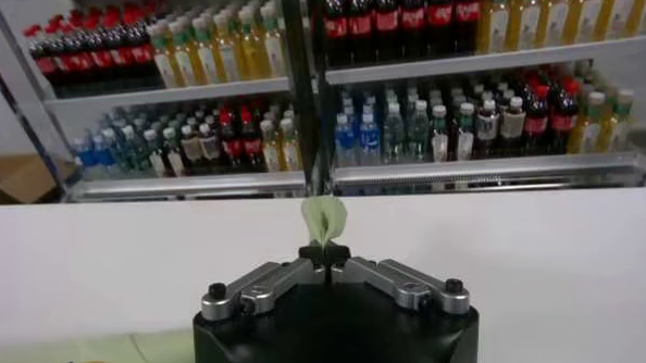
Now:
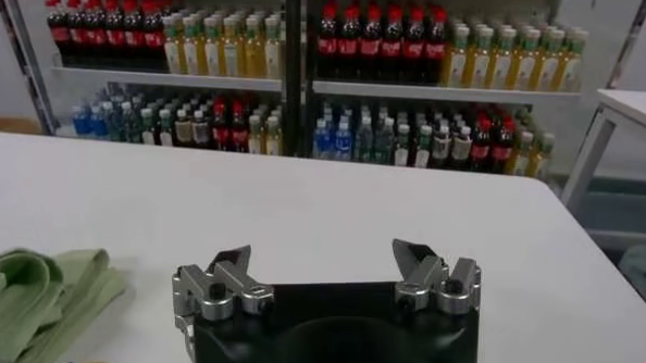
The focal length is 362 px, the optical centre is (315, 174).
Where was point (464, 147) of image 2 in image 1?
[517, 122]
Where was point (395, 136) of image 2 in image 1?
[430, 121]
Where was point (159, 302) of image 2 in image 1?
out of view
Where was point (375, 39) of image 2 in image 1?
[393, 10]
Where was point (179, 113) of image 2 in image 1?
[184, 130]
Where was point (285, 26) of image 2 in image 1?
[282, 12]
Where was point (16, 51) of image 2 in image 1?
[3, 91]
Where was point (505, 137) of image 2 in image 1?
[567, 103]
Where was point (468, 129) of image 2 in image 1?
[519, 101]
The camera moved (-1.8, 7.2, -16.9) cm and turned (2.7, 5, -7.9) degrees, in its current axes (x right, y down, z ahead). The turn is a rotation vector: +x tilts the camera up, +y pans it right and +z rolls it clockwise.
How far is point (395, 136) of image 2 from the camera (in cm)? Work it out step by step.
In image 1: (430, 121)
Lens distortion: small
Without the rotation = (430, 121) rotated by (-2.7, -5, 7.9) degrees = (401, 153)
Parallax in y = 153 - 136 = 17 px
Pixels from centre = 153 - 174 = -21 px
Depth = (focal length * move down - pixels from centre * move ahead) / parallax = (362 * 7.2 - (-21) * (-16.9)) / 17 = (2606.4 - 354.9) / 17 = 2251.5 / 17 = 132.4 cm
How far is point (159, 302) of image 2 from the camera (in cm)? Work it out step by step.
In image 1: out of view, so can't triangulate
Depth: about 34.0 cm
